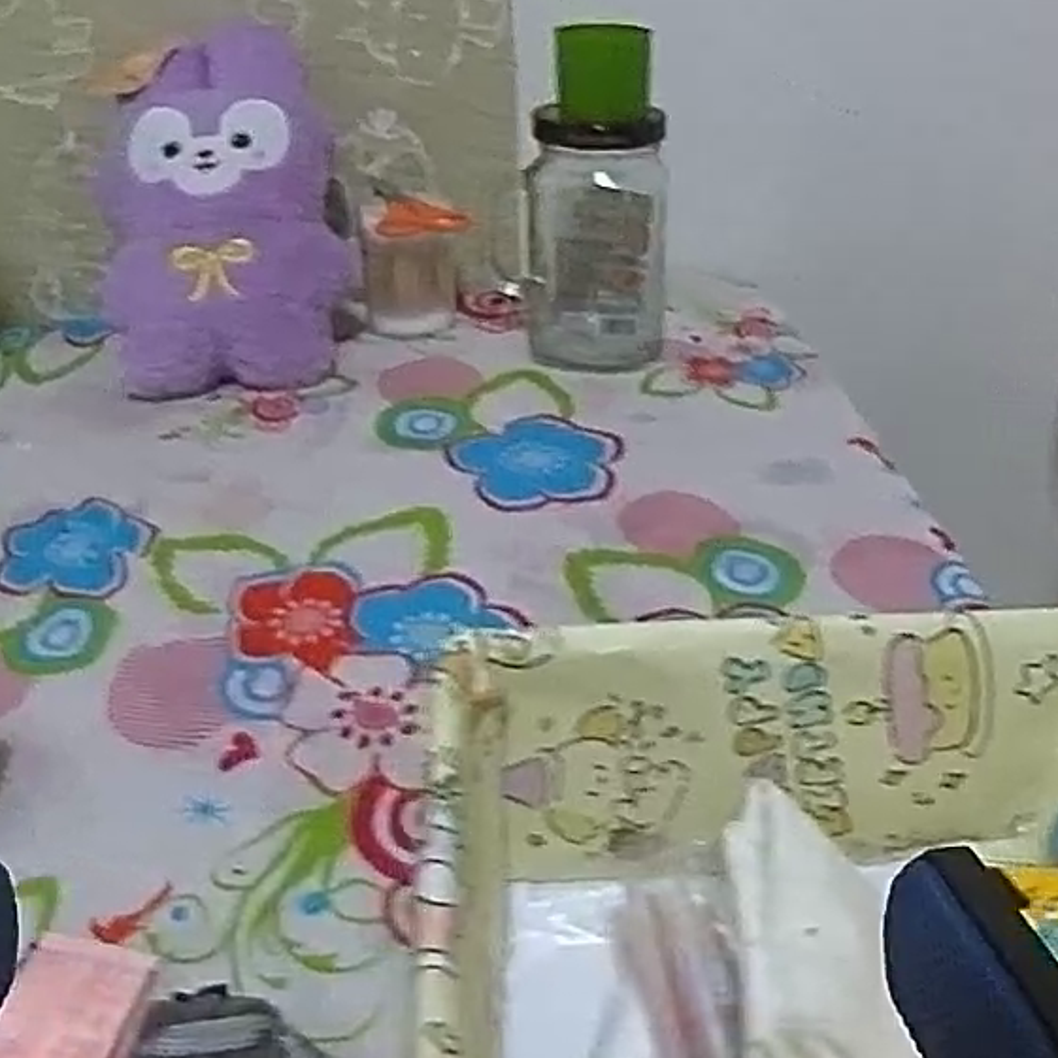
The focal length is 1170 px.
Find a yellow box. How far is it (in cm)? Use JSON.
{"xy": [1006, 732], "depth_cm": 29.1}
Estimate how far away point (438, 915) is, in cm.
21.2
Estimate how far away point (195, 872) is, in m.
0.347
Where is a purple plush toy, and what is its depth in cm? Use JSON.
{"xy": [231, 264], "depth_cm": 60.2}
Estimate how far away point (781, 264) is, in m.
0.759
